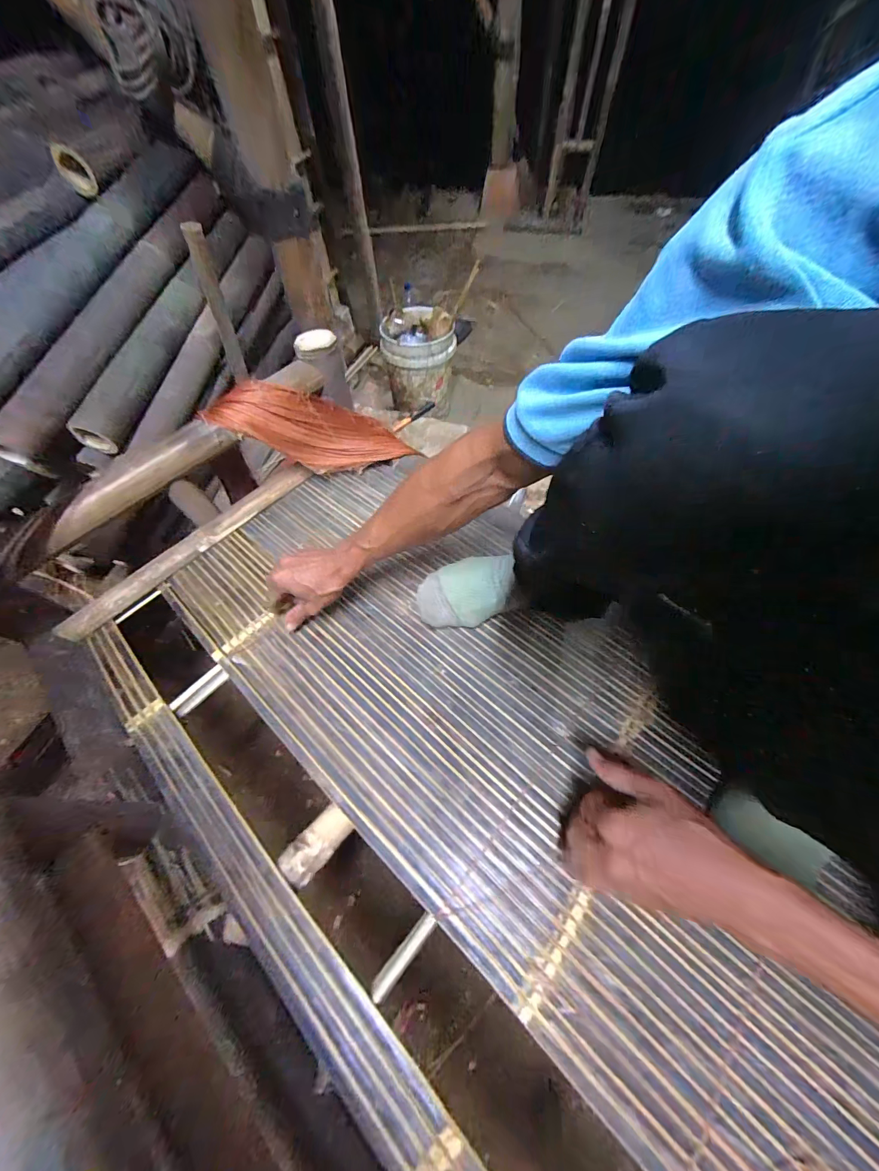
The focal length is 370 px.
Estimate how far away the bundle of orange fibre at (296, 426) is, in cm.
69.8
